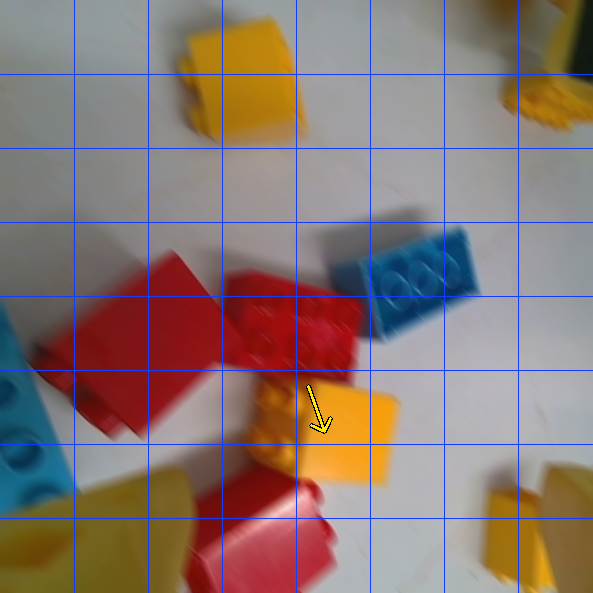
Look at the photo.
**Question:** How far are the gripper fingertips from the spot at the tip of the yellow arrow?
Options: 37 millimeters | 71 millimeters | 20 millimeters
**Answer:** 71 millimeters

